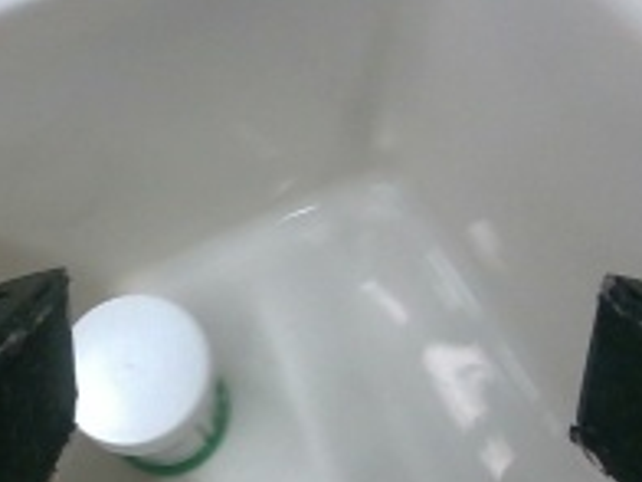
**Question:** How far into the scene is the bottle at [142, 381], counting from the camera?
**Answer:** About 18.0 centimetres from the camera.

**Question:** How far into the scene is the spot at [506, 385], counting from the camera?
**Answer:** About 23.9 centimetres from the camera.

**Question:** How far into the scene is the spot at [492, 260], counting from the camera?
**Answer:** About 23.9 centimetres from the camera.

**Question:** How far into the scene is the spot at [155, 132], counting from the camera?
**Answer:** About 20.1 centimetres from the camera.

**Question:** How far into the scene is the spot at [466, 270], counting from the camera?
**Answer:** About 25.4 centimetres from the camera.

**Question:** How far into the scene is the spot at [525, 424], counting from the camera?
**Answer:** About 23.3 centimetres from the camera.

